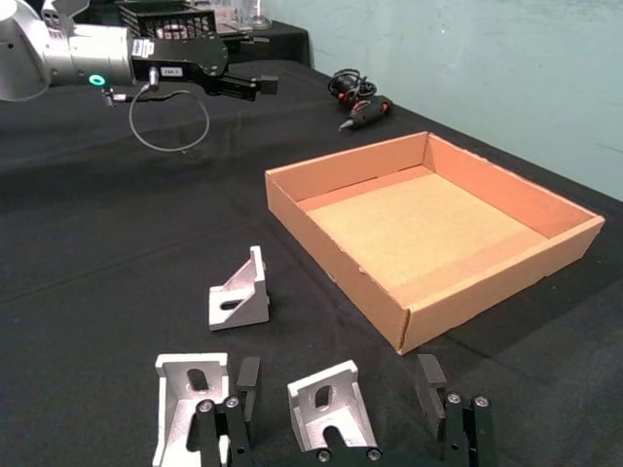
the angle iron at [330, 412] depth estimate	201 millimetres
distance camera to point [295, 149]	491 millimetres
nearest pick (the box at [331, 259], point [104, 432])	point [104, 432]
